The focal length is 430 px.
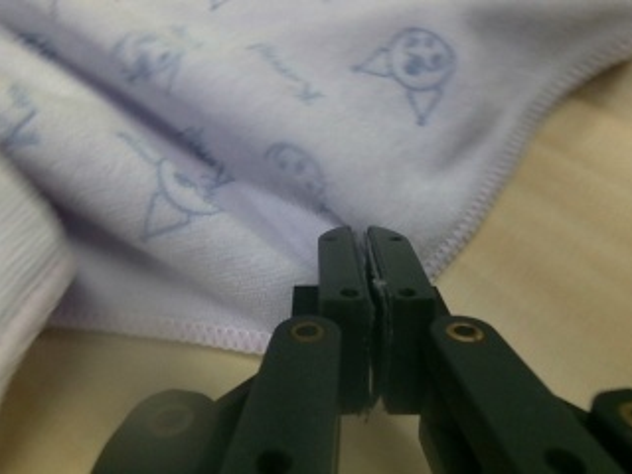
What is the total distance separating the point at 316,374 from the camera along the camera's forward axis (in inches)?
2.38

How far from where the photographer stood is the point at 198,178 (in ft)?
0.454

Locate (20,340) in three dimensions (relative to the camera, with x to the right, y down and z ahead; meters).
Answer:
(-0.072, 0.025, 0.105)

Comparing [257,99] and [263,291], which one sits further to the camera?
[257,99]

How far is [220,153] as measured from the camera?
0.144m

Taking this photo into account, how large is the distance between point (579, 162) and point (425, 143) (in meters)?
0.048

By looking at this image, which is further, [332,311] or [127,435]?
[332,311]

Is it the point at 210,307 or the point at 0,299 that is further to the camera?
the point at 210,307

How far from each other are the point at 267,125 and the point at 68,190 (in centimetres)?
6.5

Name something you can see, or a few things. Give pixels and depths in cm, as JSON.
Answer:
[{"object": "towel", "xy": [230, 168], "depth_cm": 14.2}]

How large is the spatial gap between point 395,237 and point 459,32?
78mm

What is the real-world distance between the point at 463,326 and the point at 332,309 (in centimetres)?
2.3

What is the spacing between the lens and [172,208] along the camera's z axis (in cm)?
12.5

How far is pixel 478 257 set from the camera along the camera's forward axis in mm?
120

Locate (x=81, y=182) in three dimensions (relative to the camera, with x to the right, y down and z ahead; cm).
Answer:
(-7.1, -1.7, 13.1)

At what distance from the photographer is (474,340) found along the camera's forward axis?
0.067 metres

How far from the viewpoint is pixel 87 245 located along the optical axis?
0.146 metres

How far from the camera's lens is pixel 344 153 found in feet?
0.417
